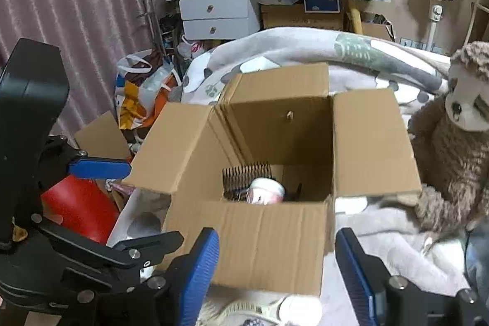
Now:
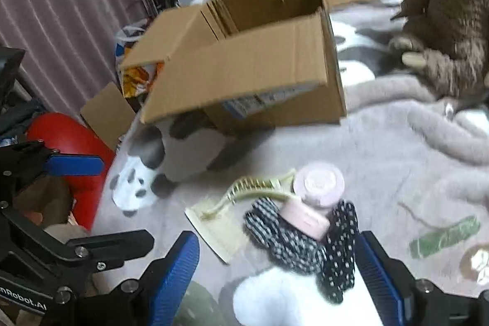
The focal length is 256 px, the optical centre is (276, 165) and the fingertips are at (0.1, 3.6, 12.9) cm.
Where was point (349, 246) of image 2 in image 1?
out of view
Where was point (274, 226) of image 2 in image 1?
out of view
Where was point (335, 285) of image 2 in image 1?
out of view
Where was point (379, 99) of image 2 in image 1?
[366, 234]
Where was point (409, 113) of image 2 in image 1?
[390, 251]
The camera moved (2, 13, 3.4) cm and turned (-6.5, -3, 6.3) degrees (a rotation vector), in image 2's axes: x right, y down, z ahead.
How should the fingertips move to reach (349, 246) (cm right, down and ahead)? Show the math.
Same point in image 1: out of view, so can't triangulate
Depth by eye ≈ 21.8 cm
Right of the camera ≈ 6.7 cm
Down from the camera ≈ 7.3 cm
Offset = (right, down, depth) - fingertips = (6.7, 7.3, 21.8) - (0.1, 3.6, 12.9) = (6.6, 3.7, 8.9) cm
Between the fingers? no
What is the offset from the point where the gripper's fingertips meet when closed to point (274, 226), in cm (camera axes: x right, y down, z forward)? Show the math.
Same point in image 1: out of view, so can't triangulate
Depth by eye ≈ 25.1 cm
Right of the camera ≈ -0.2 cm
Down from the camera ≈ 6.2 cm
Offset = (right, down, depth) - fingertips = (-0.2, 6.2, 25.1) - (0.1, 3.6, 12.9) = (-0.3, 2.6, 12.2) cm
Between the fingers? no
